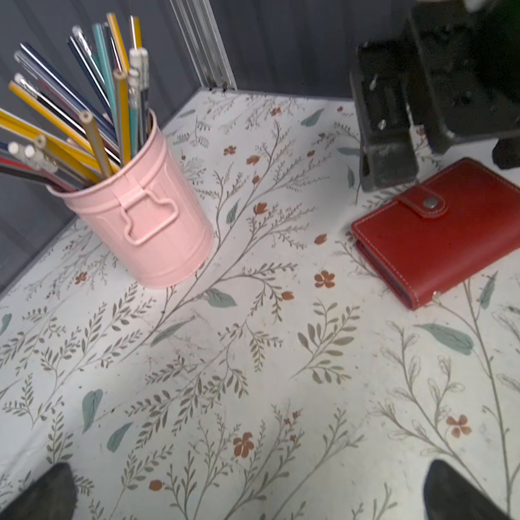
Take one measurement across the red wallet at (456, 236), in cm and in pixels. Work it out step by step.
Physical size ≈ 7.4 cm
Opposite edges: (424, 181), (477, 272)
Size in the image = √((477 − 424)² + (272 − 181)²) = 105 px
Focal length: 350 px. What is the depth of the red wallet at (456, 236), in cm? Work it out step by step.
Distance from the camera = focal length × physical size / size in the image = 350 × 7.4 / 105 = 24.7 cm
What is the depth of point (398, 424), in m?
0.208
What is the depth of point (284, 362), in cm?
25.2
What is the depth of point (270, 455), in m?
0.222
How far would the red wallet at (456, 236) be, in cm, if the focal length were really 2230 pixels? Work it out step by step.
Distance from the camera = focal length × physical size / size in the image = 2230 × 7.4 / 105 = 157.2 cm
